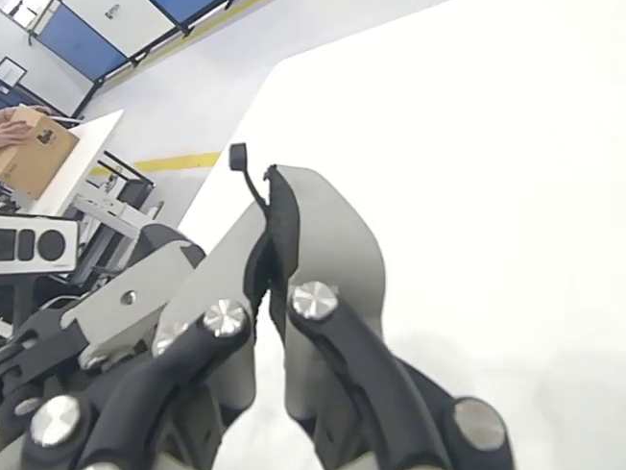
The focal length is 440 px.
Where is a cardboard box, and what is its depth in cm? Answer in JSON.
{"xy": [27, 169], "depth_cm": 157.0}
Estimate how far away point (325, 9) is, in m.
2.194
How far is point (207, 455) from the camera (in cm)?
8.4
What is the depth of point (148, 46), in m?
4.162
